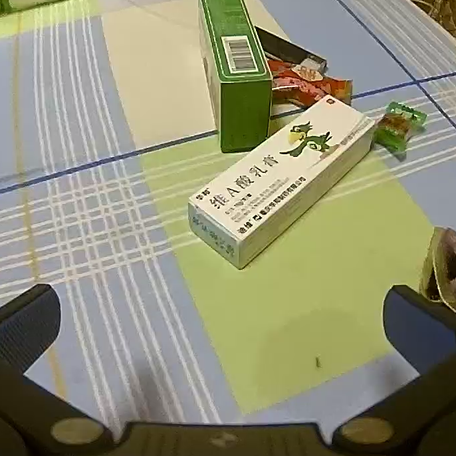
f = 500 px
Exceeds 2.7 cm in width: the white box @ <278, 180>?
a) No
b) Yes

b

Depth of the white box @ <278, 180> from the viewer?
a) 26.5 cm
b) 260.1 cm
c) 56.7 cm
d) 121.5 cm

a

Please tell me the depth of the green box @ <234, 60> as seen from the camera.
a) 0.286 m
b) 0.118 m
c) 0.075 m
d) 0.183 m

a

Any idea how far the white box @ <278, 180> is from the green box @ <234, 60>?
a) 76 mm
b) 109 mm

a

